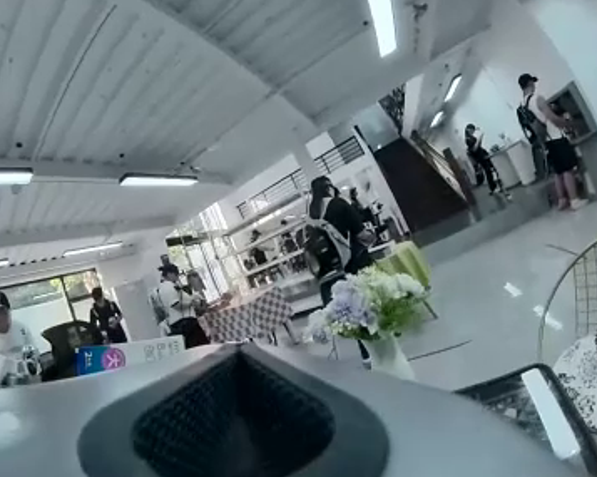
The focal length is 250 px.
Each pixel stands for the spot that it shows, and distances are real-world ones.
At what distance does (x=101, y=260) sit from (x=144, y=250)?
1.036 m

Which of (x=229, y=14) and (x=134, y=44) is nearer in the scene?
(x=134, y=44)

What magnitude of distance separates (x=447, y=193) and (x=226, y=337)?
547.3 centimetres

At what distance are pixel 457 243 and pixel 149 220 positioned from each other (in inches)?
212.47

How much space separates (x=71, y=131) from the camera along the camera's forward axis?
63.04 inches

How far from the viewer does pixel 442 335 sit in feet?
6.286

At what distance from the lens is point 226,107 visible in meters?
2.623

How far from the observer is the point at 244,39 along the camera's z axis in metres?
1.793

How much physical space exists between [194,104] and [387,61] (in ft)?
9.164

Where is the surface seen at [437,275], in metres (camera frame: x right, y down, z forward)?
(1.809, 0.483, 3.217)

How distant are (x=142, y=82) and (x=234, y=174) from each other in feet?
9.650

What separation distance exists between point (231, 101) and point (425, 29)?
8.522 feet

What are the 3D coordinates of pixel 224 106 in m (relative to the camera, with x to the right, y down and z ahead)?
(-0.799, -1.527, 2.579)

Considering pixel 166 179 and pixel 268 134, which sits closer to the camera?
pixel 166 179

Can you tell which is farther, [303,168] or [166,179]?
[303,168]

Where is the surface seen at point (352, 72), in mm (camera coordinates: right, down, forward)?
(823, -2238, 3117)

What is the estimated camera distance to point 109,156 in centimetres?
226.1

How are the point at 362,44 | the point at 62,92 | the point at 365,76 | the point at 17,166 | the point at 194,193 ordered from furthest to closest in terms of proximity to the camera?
the point at 194,193 → the point at 365,76 → the point at 362,44 → the point at 17,166 → the point at 62,92

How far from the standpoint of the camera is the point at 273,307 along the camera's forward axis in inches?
110.81

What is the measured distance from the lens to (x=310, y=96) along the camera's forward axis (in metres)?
3.261

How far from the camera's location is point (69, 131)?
5.217 ft

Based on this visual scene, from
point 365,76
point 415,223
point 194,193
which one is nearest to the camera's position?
point 365,76

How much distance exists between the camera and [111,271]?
4.567 m
